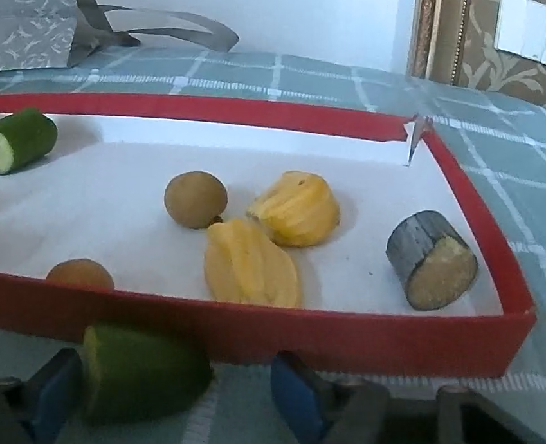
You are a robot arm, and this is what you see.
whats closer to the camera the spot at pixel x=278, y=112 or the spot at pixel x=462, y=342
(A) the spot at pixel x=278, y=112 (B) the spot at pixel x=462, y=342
B
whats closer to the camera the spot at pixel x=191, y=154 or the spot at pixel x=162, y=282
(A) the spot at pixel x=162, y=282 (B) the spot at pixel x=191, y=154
A
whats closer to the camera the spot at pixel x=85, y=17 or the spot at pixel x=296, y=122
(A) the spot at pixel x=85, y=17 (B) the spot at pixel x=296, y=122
B
